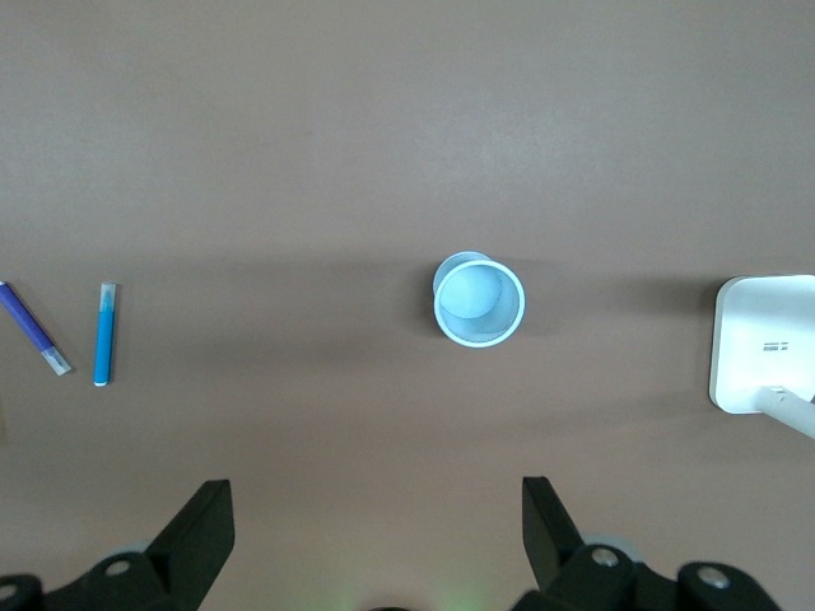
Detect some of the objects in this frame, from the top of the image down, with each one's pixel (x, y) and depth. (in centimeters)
1. blue marker: [9, 299]; 58.9 cm
2. light blue cup: [479, 302]; 58.6 cm
3. blue marker: [105, 335]; 59.6 cm
4. white plastic device: [763, 360]; 58.6 cm

